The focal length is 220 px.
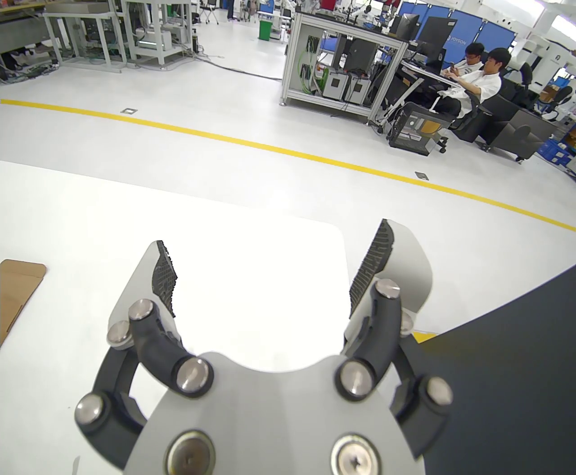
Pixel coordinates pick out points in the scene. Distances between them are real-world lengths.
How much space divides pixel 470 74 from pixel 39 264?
12.238 ft

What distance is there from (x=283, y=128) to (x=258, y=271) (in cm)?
219.9

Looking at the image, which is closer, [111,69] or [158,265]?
[158,265]

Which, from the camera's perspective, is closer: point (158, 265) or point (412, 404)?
point (412, 404)

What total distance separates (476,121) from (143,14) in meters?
5.013

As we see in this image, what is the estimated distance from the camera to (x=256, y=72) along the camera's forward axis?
3515 mm

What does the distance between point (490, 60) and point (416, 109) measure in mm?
1071

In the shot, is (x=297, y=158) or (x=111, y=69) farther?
(x=111, y=69)

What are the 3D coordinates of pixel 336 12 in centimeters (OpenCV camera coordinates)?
(66.2, -241.3, 219.5)

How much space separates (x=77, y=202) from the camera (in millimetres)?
391

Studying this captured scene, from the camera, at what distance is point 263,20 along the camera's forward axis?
5.584 metres

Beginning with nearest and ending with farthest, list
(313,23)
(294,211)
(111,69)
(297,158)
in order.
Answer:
(294,211) < (297,158) < (313,23) < (111,69)

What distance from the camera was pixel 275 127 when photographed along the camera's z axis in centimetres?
222.1

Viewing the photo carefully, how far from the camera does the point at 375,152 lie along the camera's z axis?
2.208 metres

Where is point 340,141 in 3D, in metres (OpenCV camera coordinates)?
(0.663, -0.946, 2.232)

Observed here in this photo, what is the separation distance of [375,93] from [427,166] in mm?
1138

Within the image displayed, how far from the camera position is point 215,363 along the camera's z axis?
0.205 ft

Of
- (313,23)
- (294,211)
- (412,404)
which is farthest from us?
(313,23)

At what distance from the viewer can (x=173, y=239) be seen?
37.0 centimetres

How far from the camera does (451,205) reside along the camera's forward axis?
1797 mm

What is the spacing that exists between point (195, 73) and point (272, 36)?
4659mm

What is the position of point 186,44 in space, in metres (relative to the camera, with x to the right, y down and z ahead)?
(-1.507, -3.172, 3.480)

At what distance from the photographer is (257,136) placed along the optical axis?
2.041m
